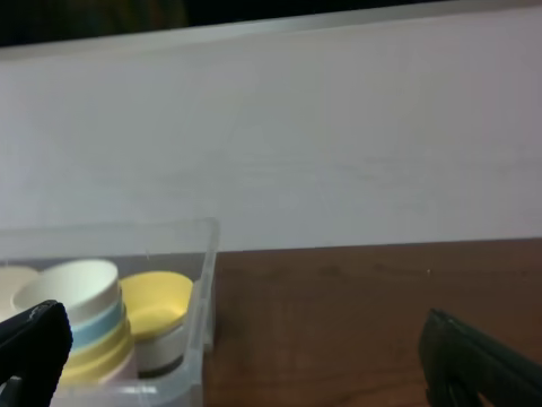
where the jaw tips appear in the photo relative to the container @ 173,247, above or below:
below
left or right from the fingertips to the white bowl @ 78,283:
left
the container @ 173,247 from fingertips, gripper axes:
8.5 cm to the left, 17.2 cm down and 32.4 cm forward
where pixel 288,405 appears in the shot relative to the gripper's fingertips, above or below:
below
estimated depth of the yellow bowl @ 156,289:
45.3 cm
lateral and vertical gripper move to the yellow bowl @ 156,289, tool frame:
10.5 cm to the left and 21.6 cm down
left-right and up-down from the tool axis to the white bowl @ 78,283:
13.0 cm to the left and 10.9 cm down
